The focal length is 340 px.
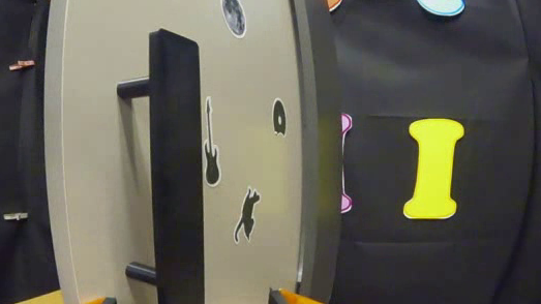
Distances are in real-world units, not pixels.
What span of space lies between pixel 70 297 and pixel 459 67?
944 millimetres

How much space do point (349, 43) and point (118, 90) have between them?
804mm

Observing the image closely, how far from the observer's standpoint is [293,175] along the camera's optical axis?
1.249 feet

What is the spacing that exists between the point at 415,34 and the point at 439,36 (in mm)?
71

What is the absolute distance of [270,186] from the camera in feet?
1.02

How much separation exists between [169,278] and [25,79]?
4.475 feet

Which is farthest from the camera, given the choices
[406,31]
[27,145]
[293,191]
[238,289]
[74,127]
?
[27,145]

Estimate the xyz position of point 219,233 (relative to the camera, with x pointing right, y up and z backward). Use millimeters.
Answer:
(-33, -63, -219)

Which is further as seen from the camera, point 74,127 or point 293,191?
point 293,191

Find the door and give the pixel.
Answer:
(140, 77)

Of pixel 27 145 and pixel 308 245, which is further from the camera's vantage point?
pixel 27 145

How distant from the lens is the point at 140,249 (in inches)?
5.70

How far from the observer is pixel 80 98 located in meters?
0.11

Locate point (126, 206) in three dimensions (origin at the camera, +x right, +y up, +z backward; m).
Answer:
(-0.064, -0.028, -0.137)

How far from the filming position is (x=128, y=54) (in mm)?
139

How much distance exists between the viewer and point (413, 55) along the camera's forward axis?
0.79m

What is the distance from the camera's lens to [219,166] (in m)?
0.22

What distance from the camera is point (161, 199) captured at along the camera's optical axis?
121 mm
